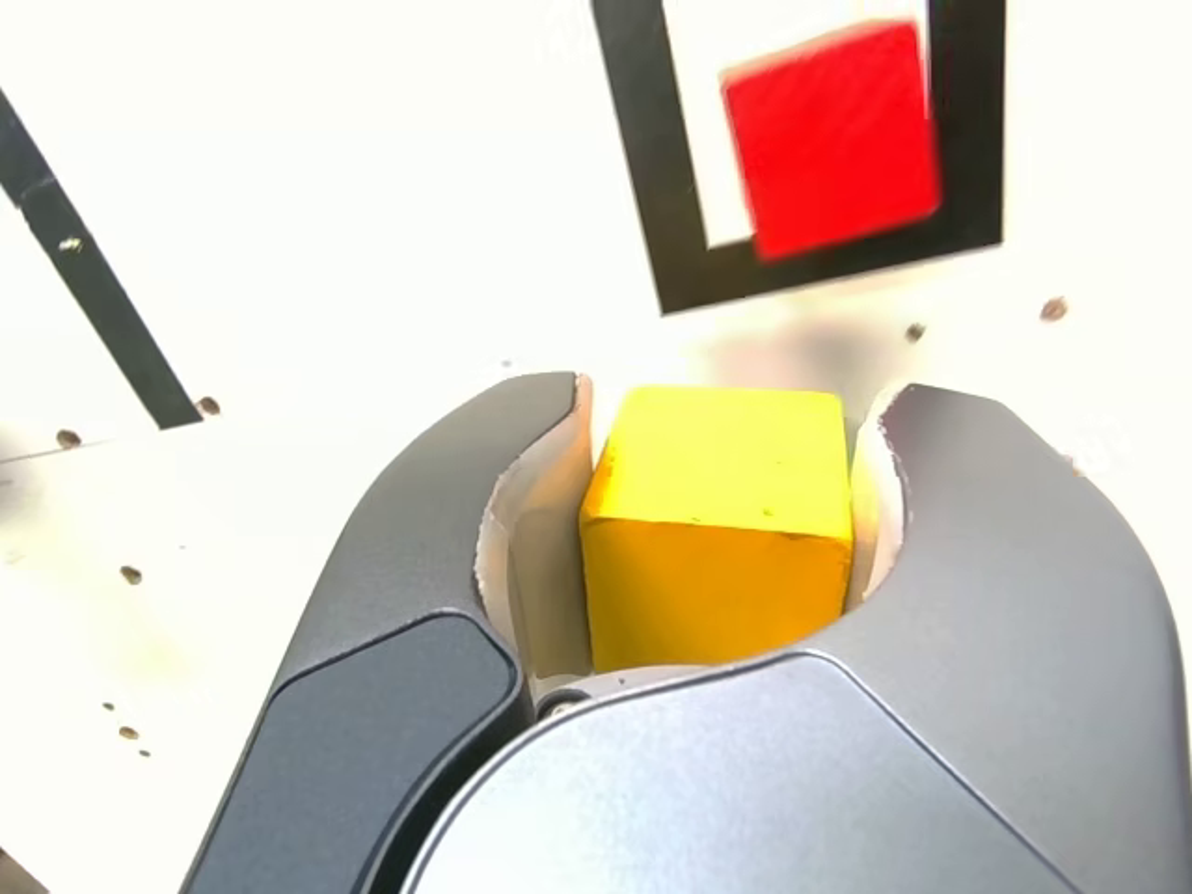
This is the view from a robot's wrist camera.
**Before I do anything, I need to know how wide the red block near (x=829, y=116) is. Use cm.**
Around 4.0 centimeters

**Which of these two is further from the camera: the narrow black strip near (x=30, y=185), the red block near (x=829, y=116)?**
The narrow black strip

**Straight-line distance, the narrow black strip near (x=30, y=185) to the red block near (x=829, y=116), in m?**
Around 0.235 meters

